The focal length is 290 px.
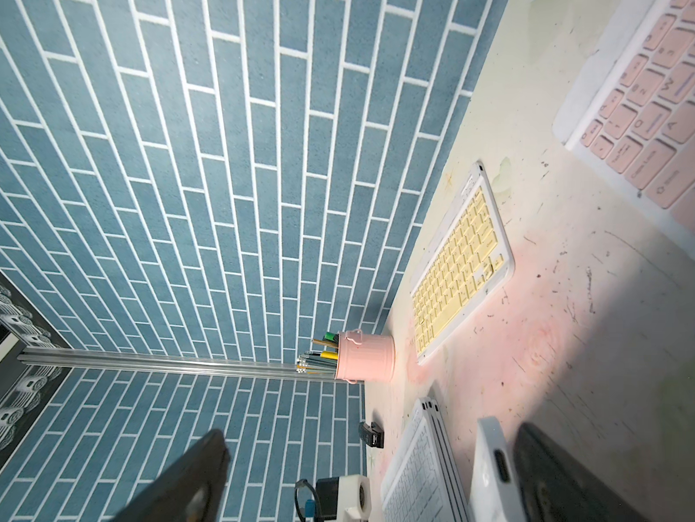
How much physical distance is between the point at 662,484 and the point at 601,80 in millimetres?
218

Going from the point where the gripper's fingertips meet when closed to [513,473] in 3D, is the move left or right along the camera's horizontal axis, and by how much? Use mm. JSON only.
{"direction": "right", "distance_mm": 47}

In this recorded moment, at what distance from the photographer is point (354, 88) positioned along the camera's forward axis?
409mm

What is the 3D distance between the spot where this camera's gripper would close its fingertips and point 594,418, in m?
0.162

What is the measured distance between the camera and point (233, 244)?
0.597 metres

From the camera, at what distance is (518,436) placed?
8.5 cm

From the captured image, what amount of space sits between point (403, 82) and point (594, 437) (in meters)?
0.409

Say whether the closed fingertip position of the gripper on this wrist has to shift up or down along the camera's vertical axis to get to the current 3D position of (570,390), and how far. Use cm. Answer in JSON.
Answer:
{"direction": "down", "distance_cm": 2.6}

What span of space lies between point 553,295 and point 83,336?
1072 millimetres

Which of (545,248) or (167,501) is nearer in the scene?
(167,501)

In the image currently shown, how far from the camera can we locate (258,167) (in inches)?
19.27

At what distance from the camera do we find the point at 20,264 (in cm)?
64.9

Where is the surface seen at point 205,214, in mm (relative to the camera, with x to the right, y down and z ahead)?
(-257, -78, 552)

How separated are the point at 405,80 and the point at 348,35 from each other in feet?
0.293

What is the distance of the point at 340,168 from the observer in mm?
484

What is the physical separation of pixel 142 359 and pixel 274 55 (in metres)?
0.863

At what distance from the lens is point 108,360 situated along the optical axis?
860mm

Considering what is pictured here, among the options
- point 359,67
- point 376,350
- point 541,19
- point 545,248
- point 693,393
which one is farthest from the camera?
point 376,350

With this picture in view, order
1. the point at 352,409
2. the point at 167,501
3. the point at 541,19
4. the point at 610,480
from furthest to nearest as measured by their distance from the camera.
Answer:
the point at 352,409
the point at 541,19
the point at 610,480
the point at 167,501

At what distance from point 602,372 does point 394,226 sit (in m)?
0.416

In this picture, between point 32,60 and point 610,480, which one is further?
point 32,60

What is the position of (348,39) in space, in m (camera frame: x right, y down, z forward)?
(0.002, -0.258, 0.375)

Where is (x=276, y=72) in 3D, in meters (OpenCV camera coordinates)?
(-0.093, -0.233, 0.402)

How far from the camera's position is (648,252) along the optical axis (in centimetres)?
14.8

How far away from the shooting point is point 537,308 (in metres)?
0.219

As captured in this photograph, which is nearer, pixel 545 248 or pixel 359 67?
pixel 545 248

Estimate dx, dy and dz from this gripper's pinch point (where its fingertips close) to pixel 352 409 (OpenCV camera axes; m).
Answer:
(0.010, 0.366, 0.780)
